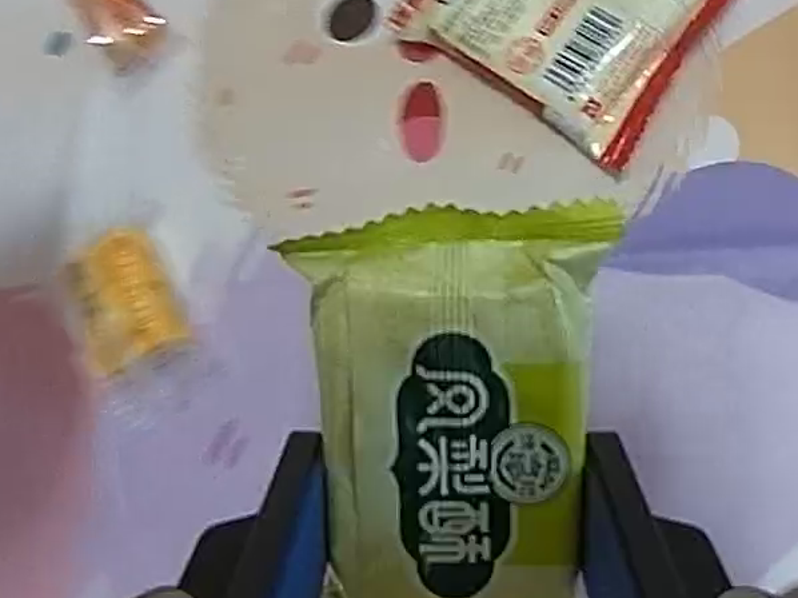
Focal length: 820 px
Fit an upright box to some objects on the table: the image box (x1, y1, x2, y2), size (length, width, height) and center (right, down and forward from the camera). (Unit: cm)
1. orange wrapped candy: [69, 226, 192, 378], [4.1, 3.9, 1.7], [-8.6, 0.2, 24.6] cm

